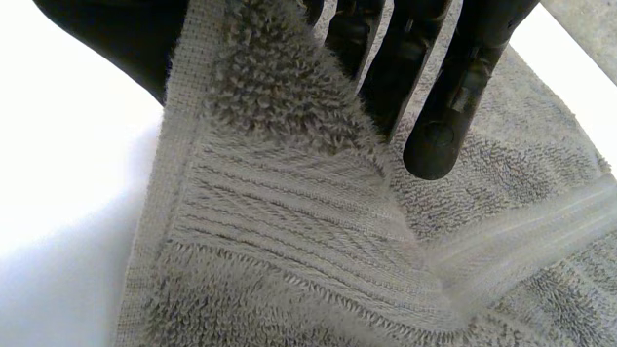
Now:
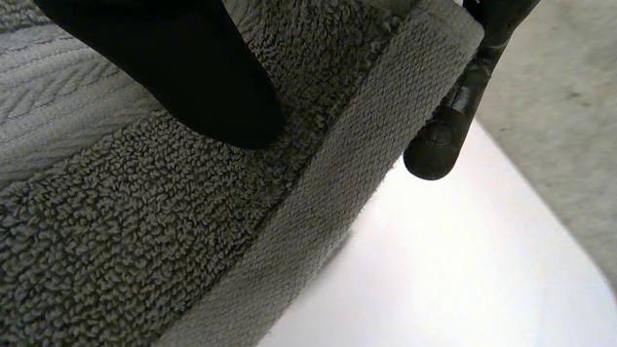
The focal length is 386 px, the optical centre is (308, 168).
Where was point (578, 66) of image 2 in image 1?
out of view
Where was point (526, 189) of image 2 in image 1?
out of view
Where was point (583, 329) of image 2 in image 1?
out of view
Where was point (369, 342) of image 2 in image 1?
out of view
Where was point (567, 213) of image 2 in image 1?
out of view
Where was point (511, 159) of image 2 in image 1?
out of view
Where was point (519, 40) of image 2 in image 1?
out of view
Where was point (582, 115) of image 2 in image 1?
out of view
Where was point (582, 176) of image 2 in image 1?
out of view
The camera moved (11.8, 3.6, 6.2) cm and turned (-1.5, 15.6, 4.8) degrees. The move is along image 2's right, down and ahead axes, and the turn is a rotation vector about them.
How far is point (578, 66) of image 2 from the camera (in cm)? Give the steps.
In image 1: out of view, so can't triangulate
Estimated depth: about 46.0 cm
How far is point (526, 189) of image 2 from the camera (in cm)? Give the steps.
In image 1: out of view, so can't triangulate
Estimated depth: about 50.6 cm
